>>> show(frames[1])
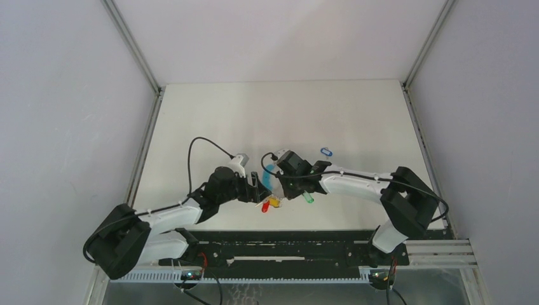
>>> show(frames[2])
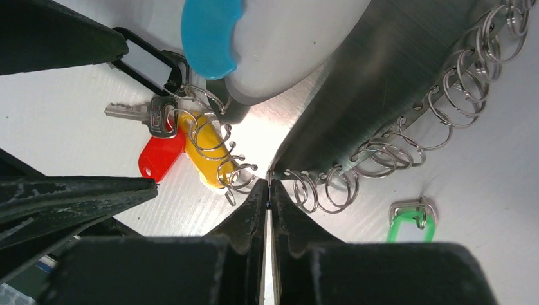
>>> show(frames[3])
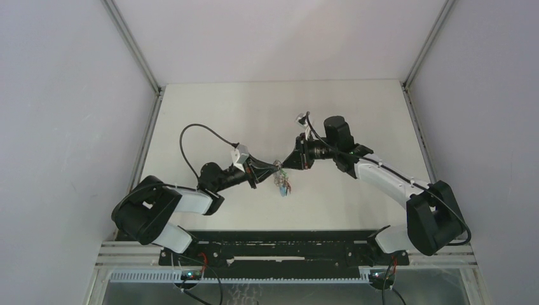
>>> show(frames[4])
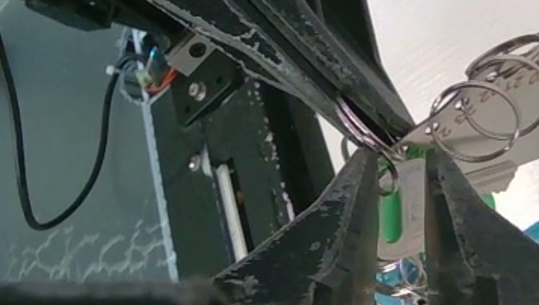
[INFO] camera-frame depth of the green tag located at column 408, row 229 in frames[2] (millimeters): 153
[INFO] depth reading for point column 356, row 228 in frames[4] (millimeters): 101
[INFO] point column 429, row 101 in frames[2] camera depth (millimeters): 129
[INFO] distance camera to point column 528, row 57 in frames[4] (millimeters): 152
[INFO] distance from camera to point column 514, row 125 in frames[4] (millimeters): 159
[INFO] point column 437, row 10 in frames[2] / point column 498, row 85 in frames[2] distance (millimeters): 43
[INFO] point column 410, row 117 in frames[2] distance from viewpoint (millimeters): 133
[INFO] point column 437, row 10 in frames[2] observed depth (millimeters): 114
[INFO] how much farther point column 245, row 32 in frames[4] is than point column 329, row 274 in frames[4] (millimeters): 83
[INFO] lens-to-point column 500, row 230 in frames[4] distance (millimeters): 92
